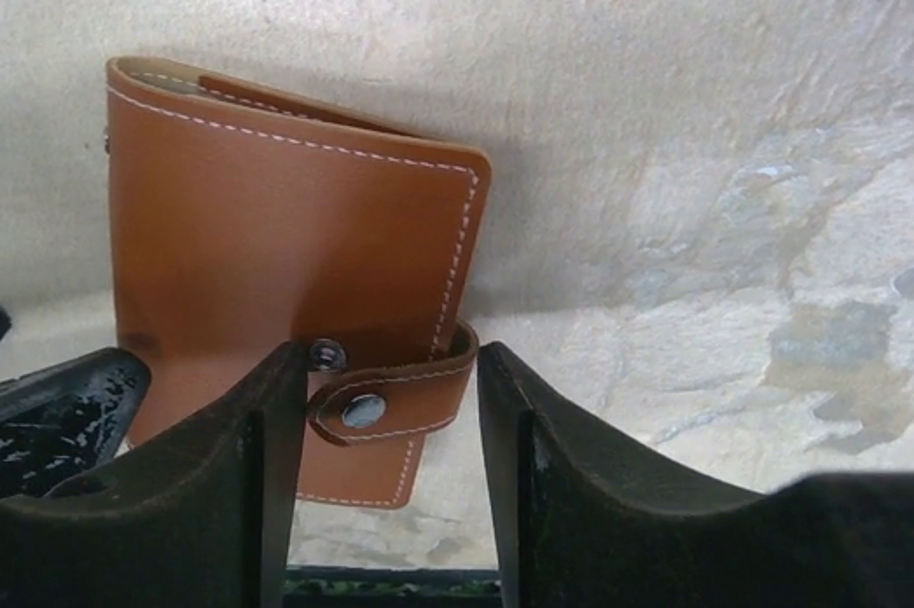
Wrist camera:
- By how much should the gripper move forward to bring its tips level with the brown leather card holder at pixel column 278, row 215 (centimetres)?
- 1.1 cm
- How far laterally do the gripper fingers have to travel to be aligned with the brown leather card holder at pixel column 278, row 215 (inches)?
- left by 0.8 in
